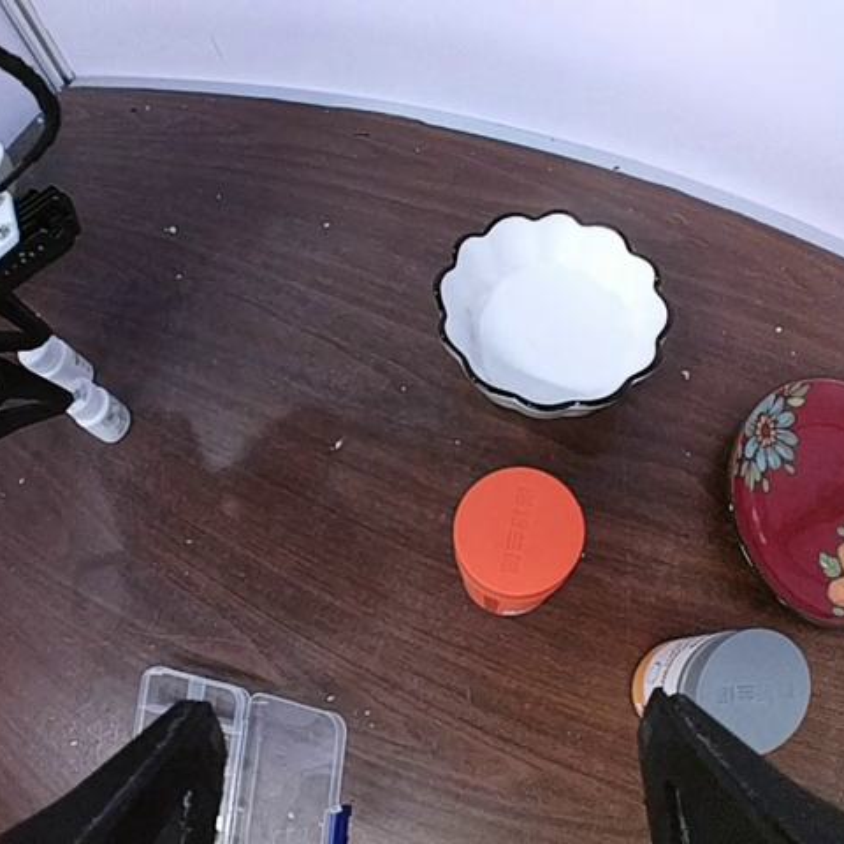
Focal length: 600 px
- Determine if the end effector, advanced 40 cm along its pointing direction, would still be short of the red flowered plate seen at <829, 475>. Return JSON.
- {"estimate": false}
- How much left-right adjustment before the fingers are lined up with the red flowered plate seen at <829, 475> in centimetres? Return JSON. Positive means right.
- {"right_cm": 25.4}
